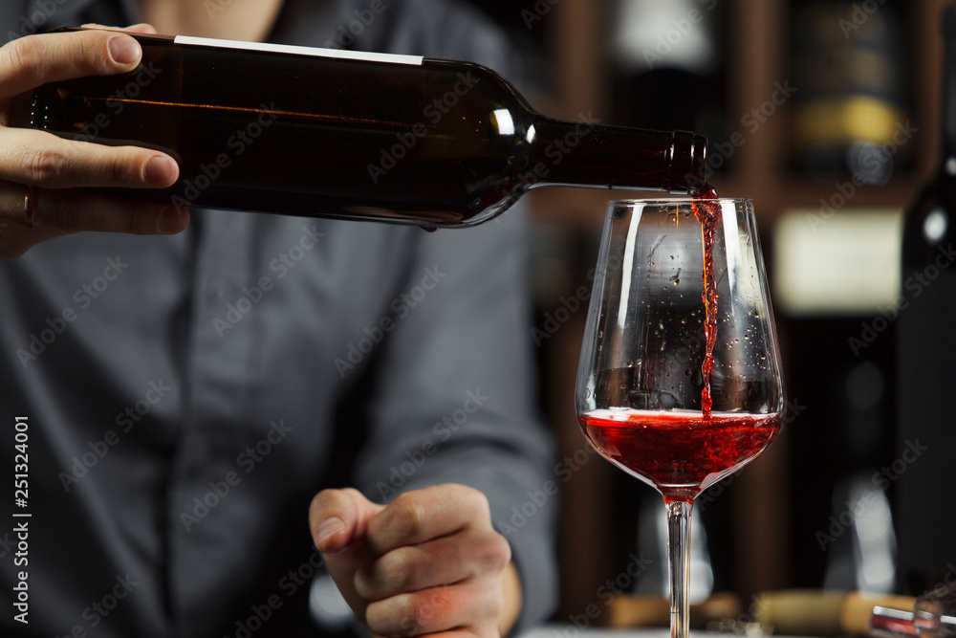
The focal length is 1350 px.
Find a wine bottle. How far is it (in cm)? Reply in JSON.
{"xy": [349, 135], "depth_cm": 60.0}
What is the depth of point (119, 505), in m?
0.900
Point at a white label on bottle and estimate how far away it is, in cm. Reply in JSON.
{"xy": [299, 51], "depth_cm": 59.6}
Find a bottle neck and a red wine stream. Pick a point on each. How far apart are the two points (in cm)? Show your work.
Bottle neck: pixel (616, 157), depth ~ 60.6 cm
Red wine stream: pixel (710, 283), depth ~ 57.9 cm
Gap across the image ~ 6.9 cm
Depth gap = 60.6 - 57.9 = 2.7 cm
Distance = sqrt(gap across the image**2 + depth gap**2) = sqrt(6.9**2 + 2.7**2) = 7.4 cm
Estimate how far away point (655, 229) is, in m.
0.582
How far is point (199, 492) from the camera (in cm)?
89.2
